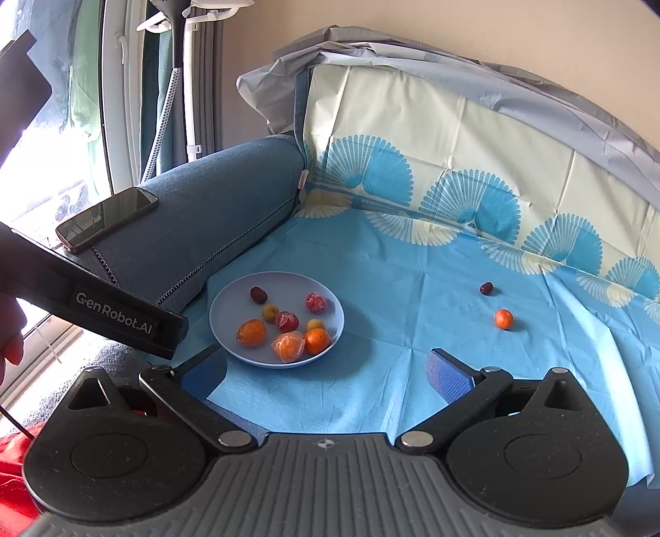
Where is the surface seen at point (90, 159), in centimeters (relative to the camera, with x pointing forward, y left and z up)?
(115.0, 122.0, 60.4)

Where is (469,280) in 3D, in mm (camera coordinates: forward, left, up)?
(606, -298, -7)

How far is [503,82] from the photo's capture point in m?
0.558

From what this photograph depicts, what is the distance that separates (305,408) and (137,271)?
0.943 feet

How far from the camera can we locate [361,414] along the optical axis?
0.354 m

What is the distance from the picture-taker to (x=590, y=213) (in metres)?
0.591

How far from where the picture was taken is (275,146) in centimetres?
74.1

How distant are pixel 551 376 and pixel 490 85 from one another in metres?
0.759

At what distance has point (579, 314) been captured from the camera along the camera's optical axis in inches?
20.41

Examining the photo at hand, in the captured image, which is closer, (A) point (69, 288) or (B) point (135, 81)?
(A) point (69, 288)

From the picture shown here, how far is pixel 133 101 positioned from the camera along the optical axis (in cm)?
83.5

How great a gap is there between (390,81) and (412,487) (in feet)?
2.718

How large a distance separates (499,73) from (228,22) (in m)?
0.947

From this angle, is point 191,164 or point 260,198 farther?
point 260,198

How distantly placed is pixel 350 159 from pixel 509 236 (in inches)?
18.31

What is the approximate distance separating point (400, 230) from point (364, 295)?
27.2cm

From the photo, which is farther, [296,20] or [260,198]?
[296,20]

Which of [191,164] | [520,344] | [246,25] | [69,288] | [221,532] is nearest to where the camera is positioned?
[221,532]

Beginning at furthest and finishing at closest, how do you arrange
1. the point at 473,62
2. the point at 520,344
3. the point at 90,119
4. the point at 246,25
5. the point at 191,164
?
the point at 90,119
the point at 246,25
the point at 473,62
the point at 191,164
the point at 520,344

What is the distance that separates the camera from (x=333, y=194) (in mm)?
816

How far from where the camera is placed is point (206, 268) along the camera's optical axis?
505 millimetres

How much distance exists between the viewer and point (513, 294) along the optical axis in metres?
0.577

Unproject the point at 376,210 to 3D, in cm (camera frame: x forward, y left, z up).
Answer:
(79.4, -12.6, 17.6)
